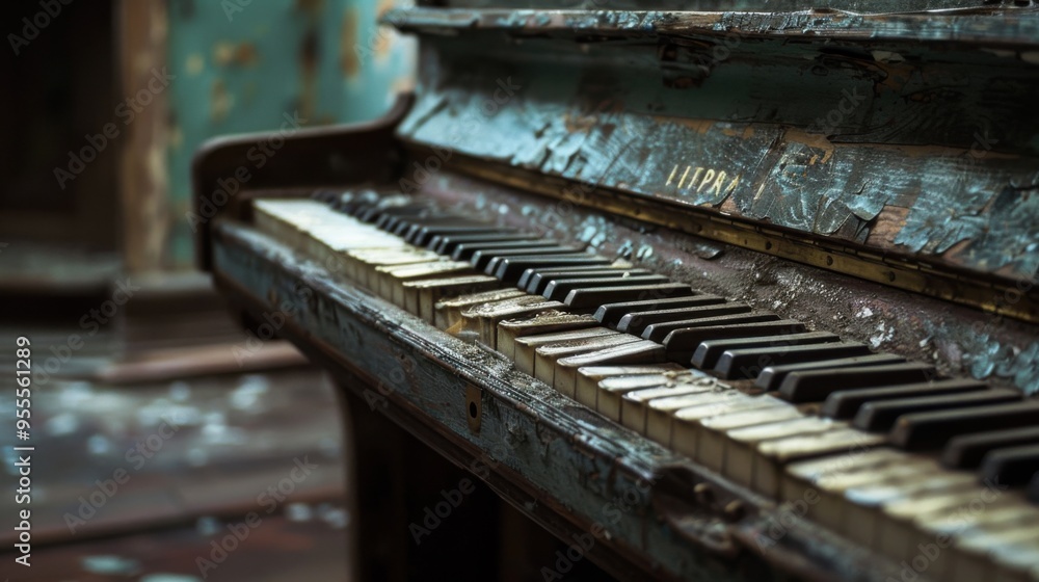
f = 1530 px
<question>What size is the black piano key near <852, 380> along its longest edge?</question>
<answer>Estimated 8 cm.</answer>
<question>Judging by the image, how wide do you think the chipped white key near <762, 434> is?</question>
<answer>About 2 cm across.</answer>
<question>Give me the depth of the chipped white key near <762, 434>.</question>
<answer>Estimated at 59 cm.</answer>
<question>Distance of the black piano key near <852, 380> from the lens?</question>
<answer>That's 63 cm.</answer>
